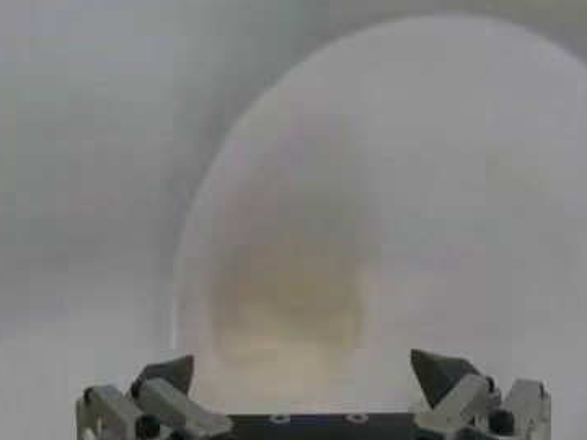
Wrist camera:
Find the depth of the baozi at [292, 305]. [centimeters] Answer in JSON.
Answer:
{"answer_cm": 29.7}
Distance between the surface at [504, 307] and the baozi at [292, 305] please
[centimeters] Answer in JSON.
Answer:
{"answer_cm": 13.2}
Give me the range from the camera to the surface at [279, 243]. [centimeters] Answer in JSON.
Answer:
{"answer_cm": 29.3}
How much is the distance from the surface at [322, 282] to the surface at [242, 431]? [centimeters] Answer in JSON.
Answer:
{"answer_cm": 14.9}
the surface at [457, 336] further than 60 cm from cam
Answer in JSON.
Answer:
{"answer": false}
